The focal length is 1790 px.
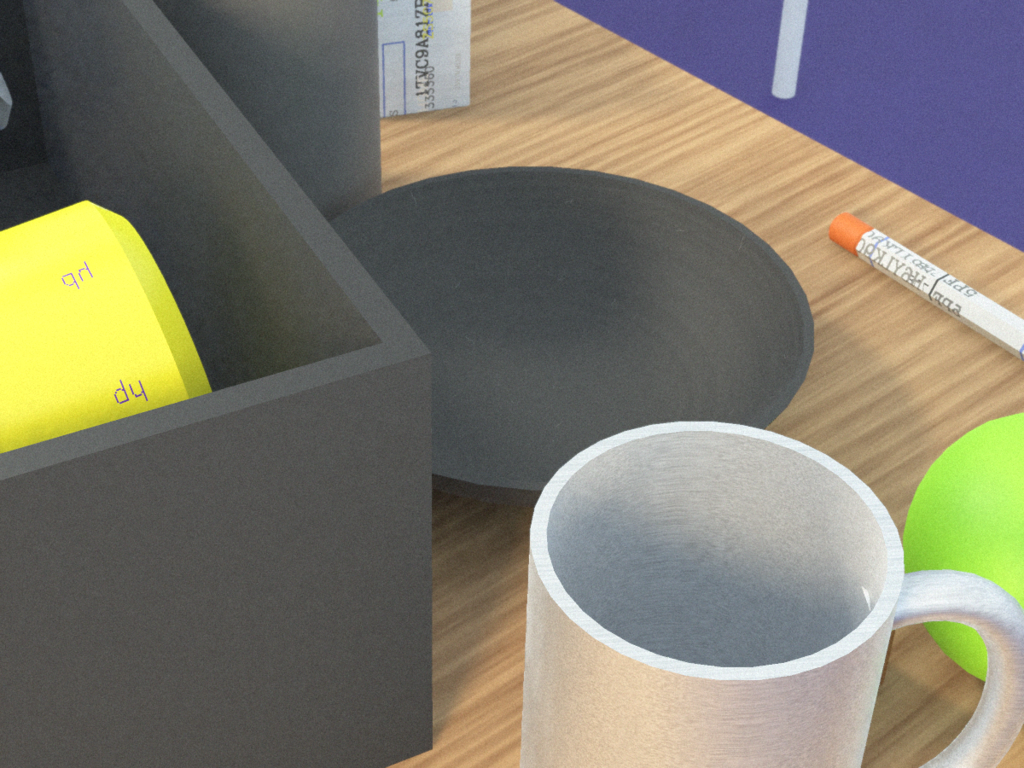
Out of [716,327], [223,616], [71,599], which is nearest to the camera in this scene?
[71,599]

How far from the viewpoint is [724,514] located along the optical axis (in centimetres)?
37.1

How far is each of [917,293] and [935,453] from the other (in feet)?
0.257

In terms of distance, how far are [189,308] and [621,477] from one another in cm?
18.1

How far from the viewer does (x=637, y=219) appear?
566 mm

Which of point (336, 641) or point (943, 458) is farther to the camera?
point (943, 458)

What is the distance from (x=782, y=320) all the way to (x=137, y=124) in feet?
0.628

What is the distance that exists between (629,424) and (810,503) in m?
0.165

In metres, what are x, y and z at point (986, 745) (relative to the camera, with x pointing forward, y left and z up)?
(0.374, -0.099, -0.075)

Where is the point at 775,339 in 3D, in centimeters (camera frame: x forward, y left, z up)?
(52.1, -7.6, 1.3)

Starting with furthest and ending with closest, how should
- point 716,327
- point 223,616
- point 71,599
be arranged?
1. point 716,327
2. point 223,616
3. point 71,599

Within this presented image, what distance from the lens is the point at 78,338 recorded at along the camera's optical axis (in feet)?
1.226

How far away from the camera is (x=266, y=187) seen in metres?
0.401

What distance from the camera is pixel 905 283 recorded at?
1.907 feet

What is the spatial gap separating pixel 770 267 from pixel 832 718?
234 mm

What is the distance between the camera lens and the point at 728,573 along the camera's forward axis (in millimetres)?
381

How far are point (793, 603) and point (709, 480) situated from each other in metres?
0.034

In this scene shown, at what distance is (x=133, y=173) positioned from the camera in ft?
1.682

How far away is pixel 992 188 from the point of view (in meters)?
2.055

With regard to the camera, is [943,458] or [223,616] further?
[943,458]

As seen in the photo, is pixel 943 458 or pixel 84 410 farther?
pixel 943 458

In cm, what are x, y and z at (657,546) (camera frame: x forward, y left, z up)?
(37.7, -3.1, -3.4)

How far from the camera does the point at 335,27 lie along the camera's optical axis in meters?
0.523
